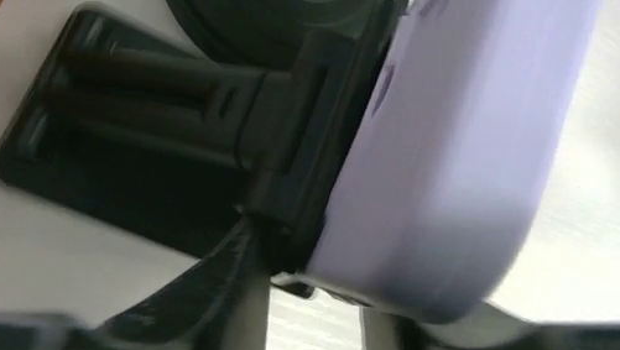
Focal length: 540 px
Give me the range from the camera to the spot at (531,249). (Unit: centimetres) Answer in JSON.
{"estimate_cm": 26.4}
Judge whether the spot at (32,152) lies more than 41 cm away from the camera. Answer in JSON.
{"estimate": false}
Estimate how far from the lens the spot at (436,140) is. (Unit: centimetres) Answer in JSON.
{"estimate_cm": 6.8}
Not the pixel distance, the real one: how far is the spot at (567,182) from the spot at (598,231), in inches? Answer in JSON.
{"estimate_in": 1.3}
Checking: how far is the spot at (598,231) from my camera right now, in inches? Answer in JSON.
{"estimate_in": 11.2}
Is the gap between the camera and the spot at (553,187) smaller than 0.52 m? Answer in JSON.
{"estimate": true}
